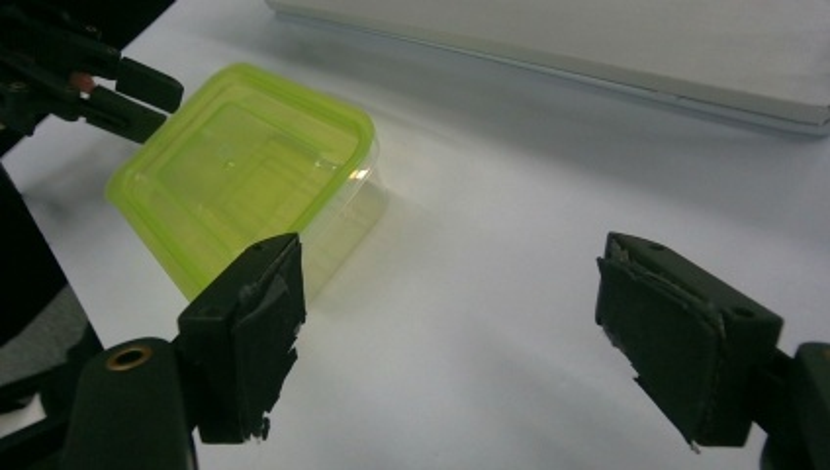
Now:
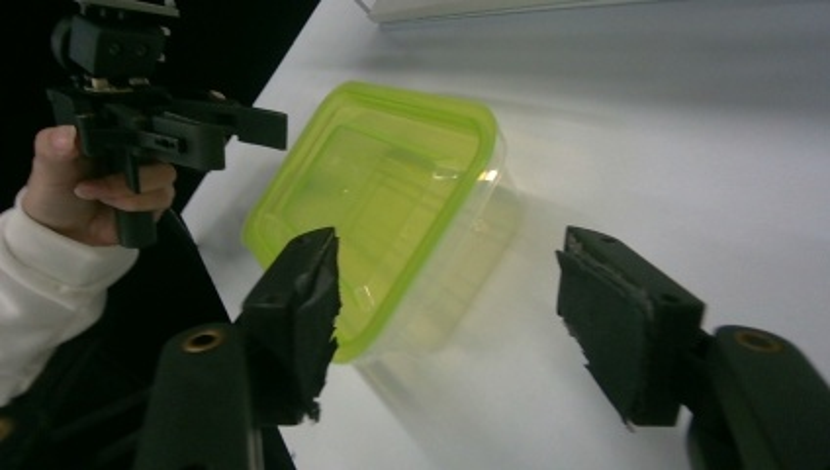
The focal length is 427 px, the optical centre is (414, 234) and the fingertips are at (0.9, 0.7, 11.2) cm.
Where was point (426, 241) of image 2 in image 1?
[303, 217]
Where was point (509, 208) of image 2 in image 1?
[375, 201]
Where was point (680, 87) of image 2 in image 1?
[510, 130]
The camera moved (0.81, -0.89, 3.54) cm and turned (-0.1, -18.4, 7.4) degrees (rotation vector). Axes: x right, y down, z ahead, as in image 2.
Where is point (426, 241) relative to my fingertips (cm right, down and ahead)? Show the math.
Same point in image 1: (303, 217)
Lens distortion: small
Corrected for the turn = (303, 217) rotated by (0.1, 18.4, -7.4) degrees = (441, 222)
Disparity in y = 222 − 241 = -19 px
Pixels from centre = 222 − 234 = -12 px
Depth = (focal length × move down − pixels from centre × move ahead) / disparity = (427 × (-0.89) − (-12) × 3.54) / (-19) = (-380.03 − (-42.48)) / (-19) = -337.55 / (-19) = 17.8 cm
Right of the camera = (x − centre x) × depth / focal length = (426 − 414) × 17.8 / 427 = 0.5 cm
Down from the camera = (y − centre y) × depth / focal length = (241 − 234) × 17.8 / 427 = 0.3 cm
From the fingertips = (right, down, depth) − fingertips = (0.5, 0.3, 17.8) − (0.9, 0.7, 11.2) = (-0.4, -0.4, 6.6) cm
Would closing now pinch that exact spot? no
